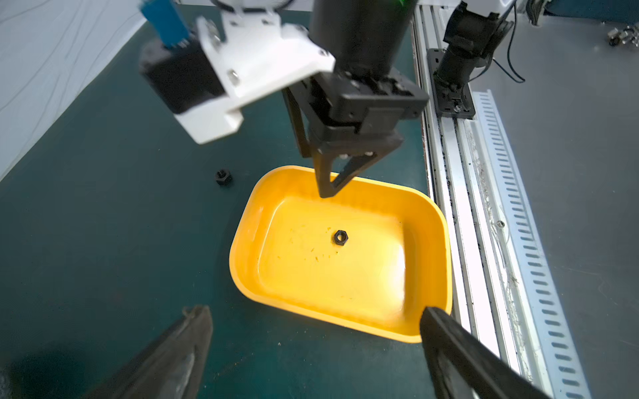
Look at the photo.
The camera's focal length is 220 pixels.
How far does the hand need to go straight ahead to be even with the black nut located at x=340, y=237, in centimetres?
19.7 centimetres.
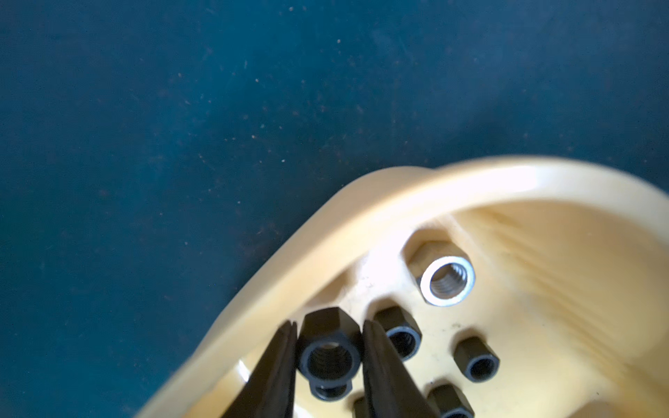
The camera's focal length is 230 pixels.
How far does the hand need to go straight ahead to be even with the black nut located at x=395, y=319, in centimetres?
0.9 centimetres.
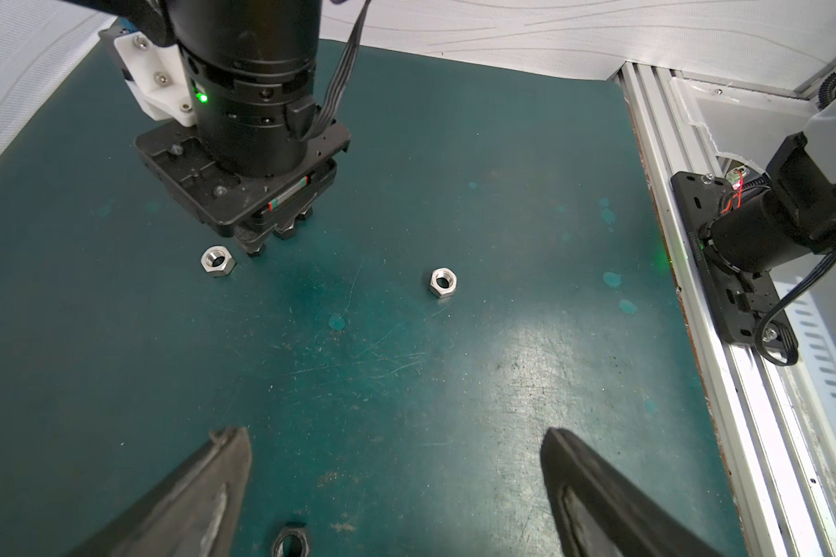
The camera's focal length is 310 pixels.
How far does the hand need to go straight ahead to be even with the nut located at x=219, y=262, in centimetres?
19.8 centimetres.
